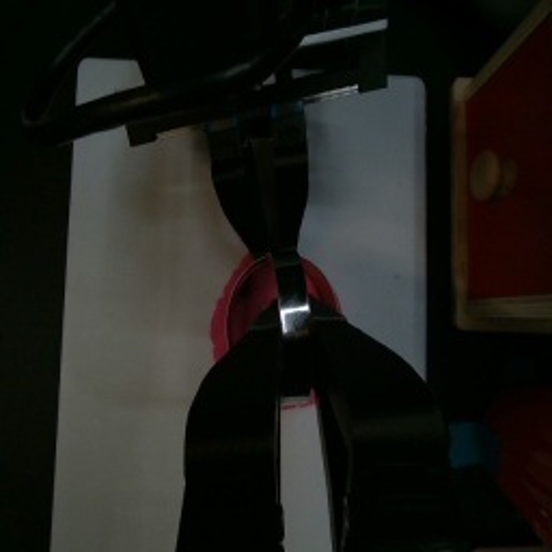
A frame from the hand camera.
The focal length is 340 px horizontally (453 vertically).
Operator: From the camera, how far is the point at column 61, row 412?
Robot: 24.9 centimeters, roughly.
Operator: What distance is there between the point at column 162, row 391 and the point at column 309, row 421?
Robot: About 11.1 centimeters, straight-line.
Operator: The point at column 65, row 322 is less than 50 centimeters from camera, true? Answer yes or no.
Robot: yes
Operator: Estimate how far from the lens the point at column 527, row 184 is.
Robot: The camera is 19.4 centimeters from the point at column 527, row 184.
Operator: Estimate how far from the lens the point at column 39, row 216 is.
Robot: Approximately 25.8 centimeters.
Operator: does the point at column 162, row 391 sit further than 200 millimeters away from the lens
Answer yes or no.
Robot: yes
